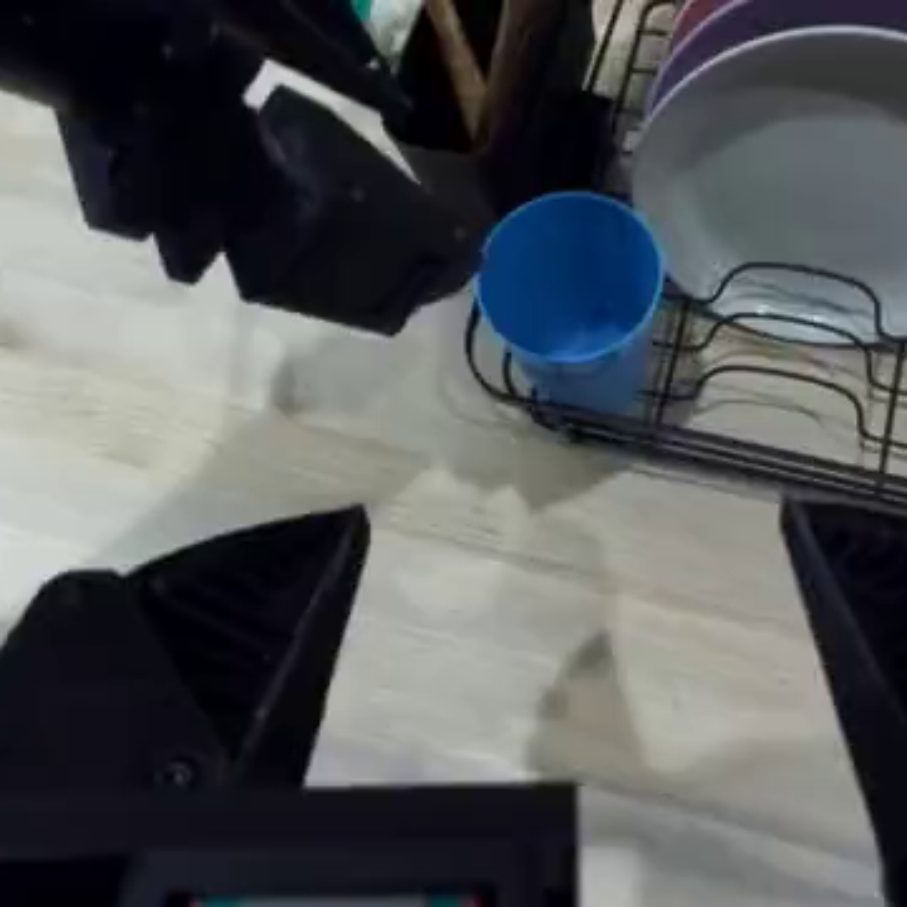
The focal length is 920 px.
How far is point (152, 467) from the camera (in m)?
0.490
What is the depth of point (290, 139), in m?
0.233
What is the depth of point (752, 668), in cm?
43.3
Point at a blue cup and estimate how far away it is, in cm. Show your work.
Location: (570, 273)
Edges: (549, 399), (586, 193)
Apparent span = √((586 - 549)² + (399 - 193)²) = 209 px
Physical span ≈ 8.9 cm
Depth = focal length · physical span / apparent span = 920 · 8.9 / 209 = 39.2 cm
